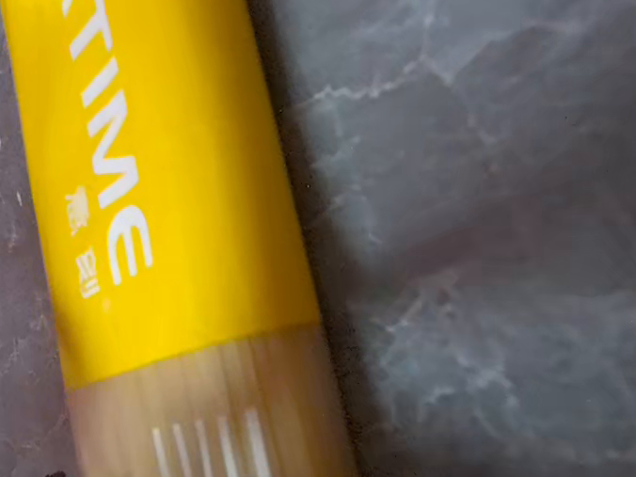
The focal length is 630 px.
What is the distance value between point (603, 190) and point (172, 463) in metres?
0.075

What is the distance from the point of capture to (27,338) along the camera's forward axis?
225mm

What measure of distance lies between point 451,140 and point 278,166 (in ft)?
0.108

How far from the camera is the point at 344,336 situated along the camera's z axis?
0.111 metres

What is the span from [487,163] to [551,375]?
0.027 m

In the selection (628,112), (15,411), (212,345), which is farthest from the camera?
(15,411)

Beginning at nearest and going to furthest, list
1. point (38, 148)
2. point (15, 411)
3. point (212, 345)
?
point (212, 345) → point (38, 148) → point (15, 411)

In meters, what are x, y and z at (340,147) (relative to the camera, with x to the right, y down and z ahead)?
(0.003, -0.014, 0.109)

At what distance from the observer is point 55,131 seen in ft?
0.427

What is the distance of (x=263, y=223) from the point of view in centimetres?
10.8

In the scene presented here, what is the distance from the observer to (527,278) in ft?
0.287

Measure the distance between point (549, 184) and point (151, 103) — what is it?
6.6 cm

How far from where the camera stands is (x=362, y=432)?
0.109 metres

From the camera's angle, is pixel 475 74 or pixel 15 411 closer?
pixel 475 74

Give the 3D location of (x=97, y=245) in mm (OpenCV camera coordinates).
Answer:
(-43, 1, 118)

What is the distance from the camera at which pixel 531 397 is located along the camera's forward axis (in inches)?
3.45

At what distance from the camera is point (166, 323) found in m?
0.106

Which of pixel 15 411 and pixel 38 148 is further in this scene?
pixel 15 411

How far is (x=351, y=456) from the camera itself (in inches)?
4.22

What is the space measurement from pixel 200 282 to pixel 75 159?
41 mm

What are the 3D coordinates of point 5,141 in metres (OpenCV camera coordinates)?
(-0.120, -0.035, 0.229)

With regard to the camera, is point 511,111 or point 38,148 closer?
point 511,111

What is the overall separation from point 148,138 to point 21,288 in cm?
14.8
